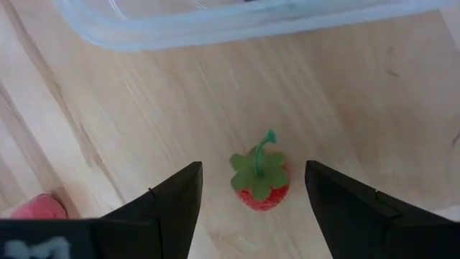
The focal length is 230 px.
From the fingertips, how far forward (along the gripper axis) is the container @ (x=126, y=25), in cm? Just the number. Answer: 4.2
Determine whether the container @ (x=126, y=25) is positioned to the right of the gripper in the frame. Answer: no
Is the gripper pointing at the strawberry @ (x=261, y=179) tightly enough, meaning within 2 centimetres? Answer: yes
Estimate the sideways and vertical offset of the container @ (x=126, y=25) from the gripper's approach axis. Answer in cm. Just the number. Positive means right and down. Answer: [-6.8, -6.5]
